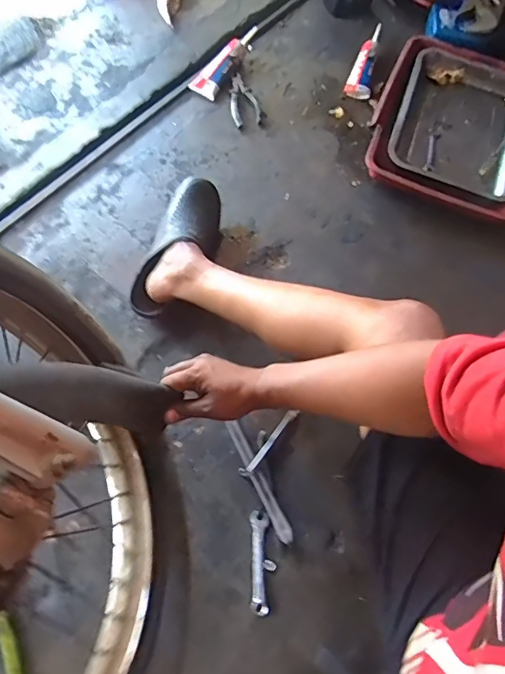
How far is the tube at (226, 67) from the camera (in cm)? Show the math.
Edge pixels: (255, 25), (204, 98)
Real size across the view ≈ 19.8 cm
Size in pixels = √((255 - 204)² + (98 - 25)²) = 89 px
Focal length ≈ 470 px
Distance = focal length · real size / size in pixels = 470 · 19.8 / 89 = 104.6 cm
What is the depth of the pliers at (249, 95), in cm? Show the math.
Edge pixels: (236, 73), (259, 126)
Real size across the view ≈ 12.6 cm
Size in pixels = √((259 - 236)² + (126 - 73)²) = 58 px
Distance = focal length · real size / size in pixels = 470 · 12.6 / 58 = 102.1 cm
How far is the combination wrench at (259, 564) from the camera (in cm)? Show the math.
Edge pixels: (259, 510), (259, 616)
Real size across the view ≈ 15.7 cm
Size in pixels = 616 - 510 = 106 px
Distance = focal length · real size / size in pixels = 470 · 15.7 / 106 = 69.6 cm
